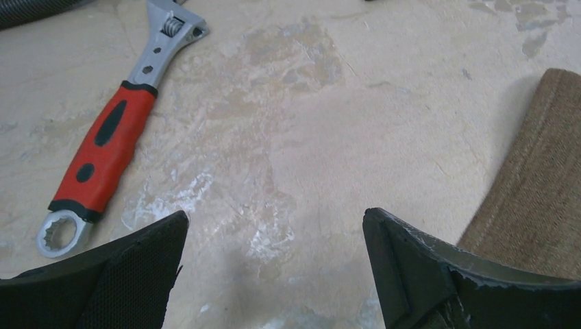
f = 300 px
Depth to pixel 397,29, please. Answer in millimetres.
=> Roughly 252 millimetres.
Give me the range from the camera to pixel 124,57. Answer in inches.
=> The camera is 10.2 inches from pixel 124,57.
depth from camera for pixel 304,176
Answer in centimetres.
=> About 20.3 centimetres from the camera.
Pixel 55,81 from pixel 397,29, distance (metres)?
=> Close to 0.298 metres.
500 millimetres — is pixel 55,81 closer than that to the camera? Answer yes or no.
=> Yes.
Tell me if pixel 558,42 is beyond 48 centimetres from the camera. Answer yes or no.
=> No.
